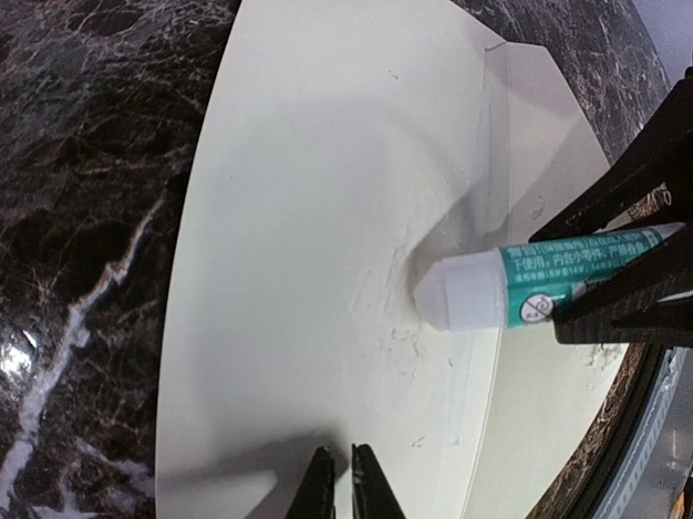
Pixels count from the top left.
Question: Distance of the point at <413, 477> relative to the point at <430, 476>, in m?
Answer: approximately 0.007 metres

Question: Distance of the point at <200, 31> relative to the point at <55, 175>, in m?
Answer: approximately 0.052 metres

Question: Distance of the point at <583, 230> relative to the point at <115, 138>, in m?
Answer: approximately 0.125 metres

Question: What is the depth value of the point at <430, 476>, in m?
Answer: approximately 0.111 metres

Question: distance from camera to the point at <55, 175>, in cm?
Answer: approximately 6.7 centimetres

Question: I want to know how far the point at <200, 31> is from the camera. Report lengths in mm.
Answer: approximately 83 millimetres

